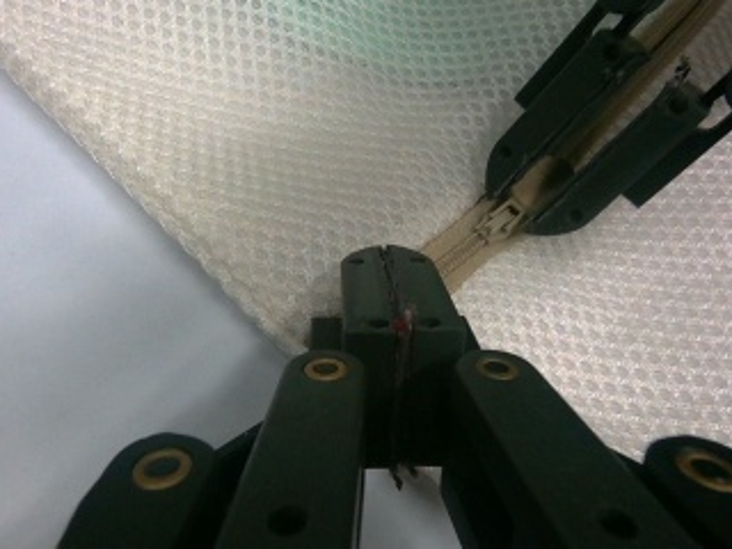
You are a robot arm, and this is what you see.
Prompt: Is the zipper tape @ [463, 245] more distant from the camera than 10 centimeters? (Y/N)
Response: Y

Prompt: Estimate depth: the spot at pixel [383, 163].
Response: 13.1 centimeters

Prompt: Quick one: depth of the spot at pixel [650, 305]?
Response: 12.9 centimeters

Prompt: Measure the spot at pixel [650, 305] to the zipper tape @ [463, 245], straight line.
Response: 5.0 centimeters

